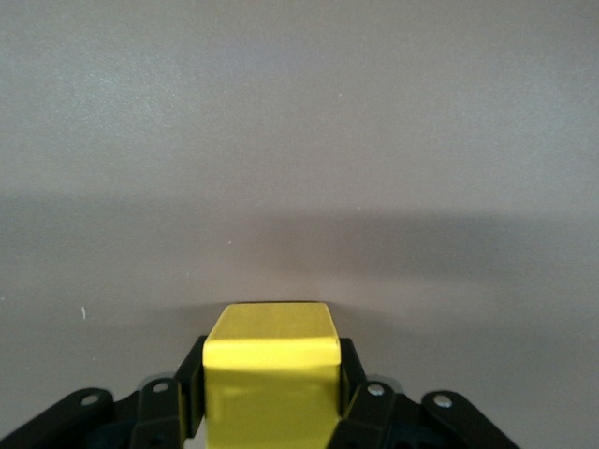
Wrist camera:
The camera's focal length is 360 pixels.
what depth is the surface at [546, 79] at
Around 16.3cm
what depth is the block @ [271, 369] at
Around 13.3cm
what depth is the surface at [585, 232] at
Around 17.5cm
